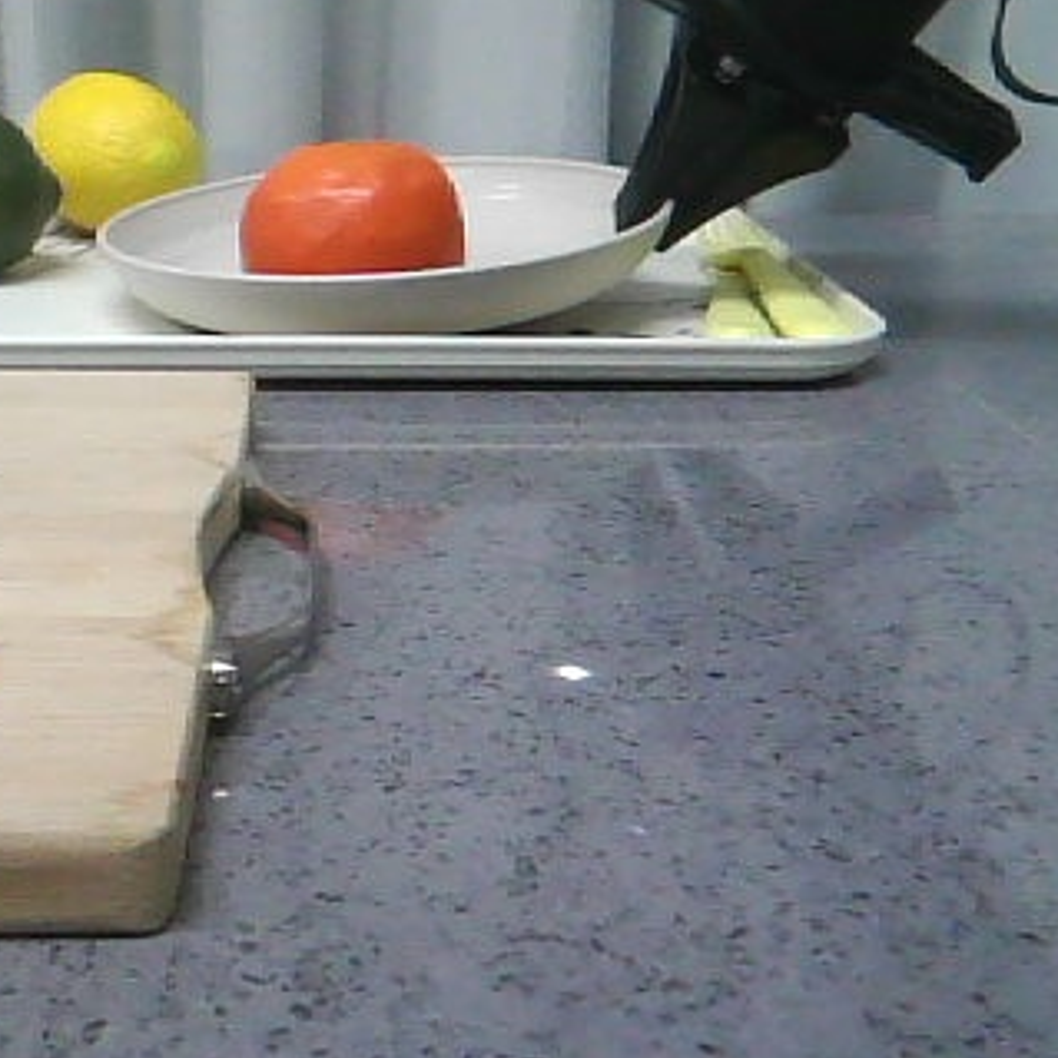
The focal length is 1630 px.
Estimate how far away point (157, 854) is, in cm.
22.8
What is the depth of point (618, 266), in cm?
49.9
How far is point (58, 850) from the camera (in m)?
0.227
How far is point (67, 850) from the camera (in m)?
0.227
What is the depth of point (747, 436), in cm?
48.3
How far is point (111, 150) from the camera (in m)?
0.643
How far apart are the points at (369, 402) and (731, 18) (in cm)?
15.8
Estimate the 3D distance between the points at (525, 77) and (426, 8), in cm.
6.2
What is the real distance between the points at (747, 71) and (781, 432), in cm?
11.2
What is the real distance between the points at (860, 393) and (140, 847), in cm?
33.9
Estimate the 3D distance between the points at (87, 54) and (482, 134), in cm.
18.7
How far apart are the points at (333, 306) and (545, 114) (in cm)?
30.9
